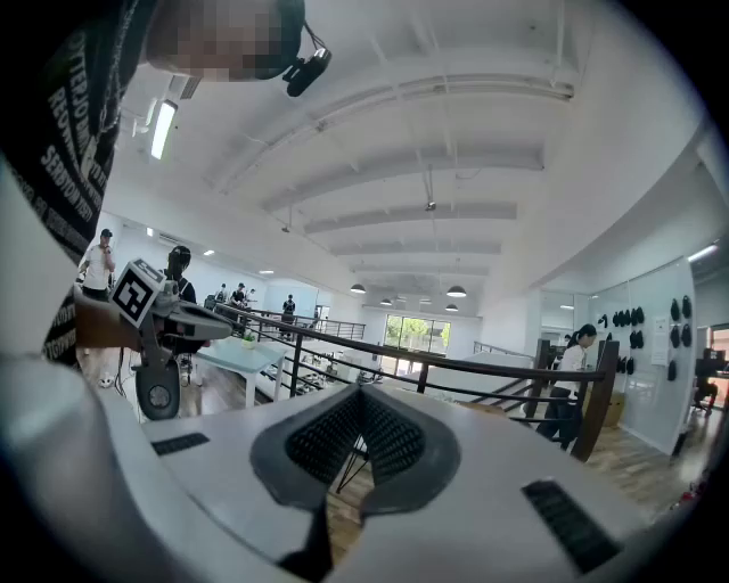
Which has more distance from the camera: the spot at (x=386, y=210) or the spot at (x=234, y=380)?
Answer:
The spot at (x=386, y=210) is deeper.
Check whether the spot at (x=493, y=212) lies at a greater depth than the spot at (x=369, y=233).
Answer:
No
Which is nearest the camera out of the spot at (x=402, y=251) and the spot at (x=320, y=198)?
Answer:
The spot at (x=320, y=198), I think.
Compute the norm of the vector from the spot at (x=234, y=380) to the spot at (x=493, y=212). Answer in meters. A rough figure will do.
Answer:
Best guess: 5.6 m.
What's the z-distance of the spot at (x=210, y=226) from the camera? Answer in meters. A rough figure will do.
Answer:
That's 2.9 m.
